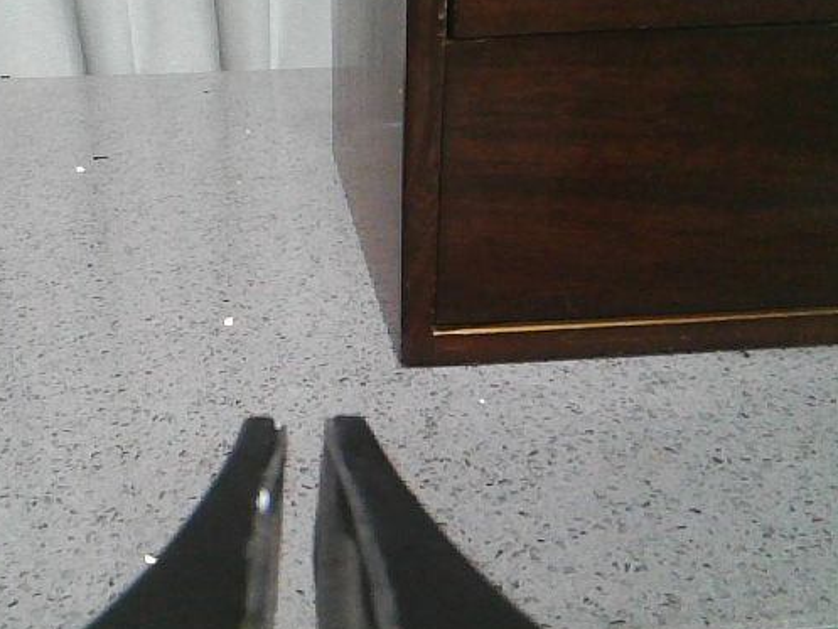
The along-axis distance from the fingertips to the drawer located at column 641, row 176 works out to 16.1 cm.
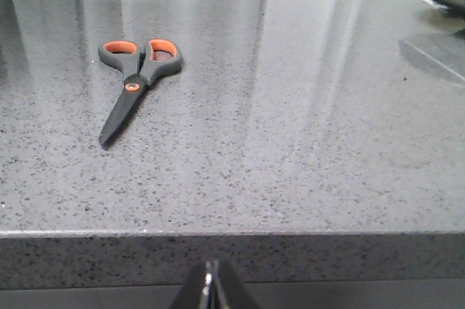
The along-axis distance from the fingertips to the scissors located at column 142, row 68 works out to 26.8 cm.
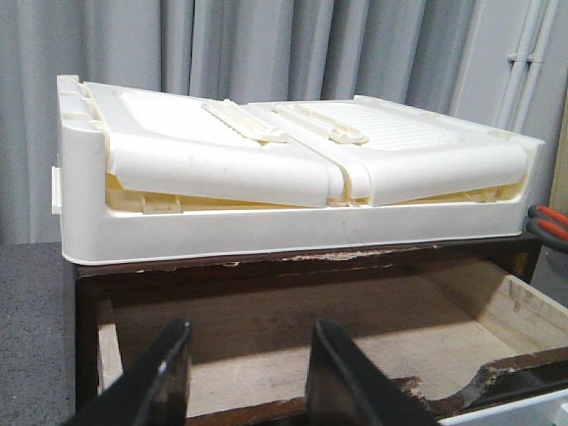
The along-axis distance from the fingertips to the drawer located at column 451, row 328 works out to 24.1 cm.
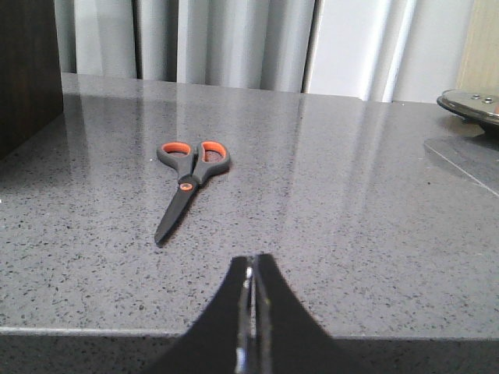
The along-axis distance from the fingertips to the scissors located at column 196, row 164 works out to 26.7 cm.
